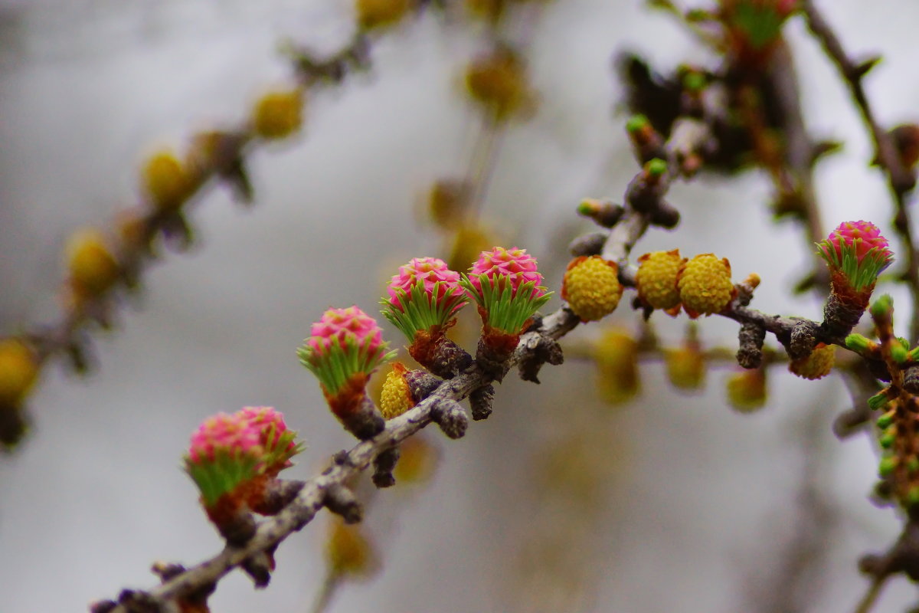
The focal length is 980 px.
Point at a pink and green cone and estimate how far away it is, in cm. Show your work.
Location: (504, 303)
Edges: (495, 377), (511, 248)
Apparent span = sqrt((511 - 495)^2 + (377 - 248)^2) = 130 px
Real span ≈ 1.7 cm
Depth = focal length * real span / apparent span = 980 * 1.7 / 130 = 12.8 cm
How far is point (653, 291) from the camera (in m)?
0.137
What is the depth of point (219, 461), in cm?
11.6
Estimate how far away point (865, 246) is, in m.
0.127
